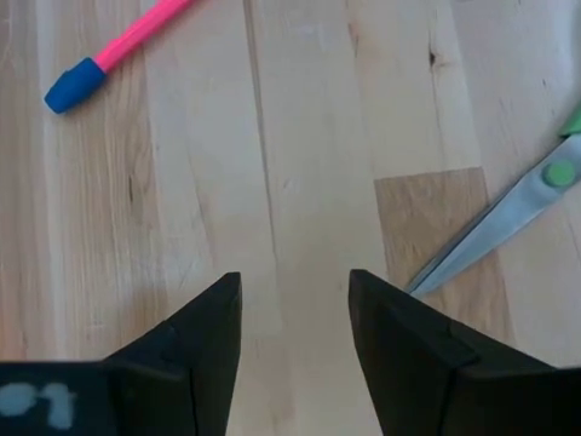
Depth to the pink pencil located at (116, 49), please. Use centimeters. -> 15.3
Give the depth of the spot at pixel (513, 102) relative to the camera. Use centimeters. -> 17.2
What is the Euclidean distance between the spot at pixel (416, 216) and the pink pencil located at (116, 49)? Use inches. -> 5.5
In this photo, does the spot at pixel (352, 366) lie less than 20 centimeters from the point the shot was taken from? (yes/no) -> Yes.
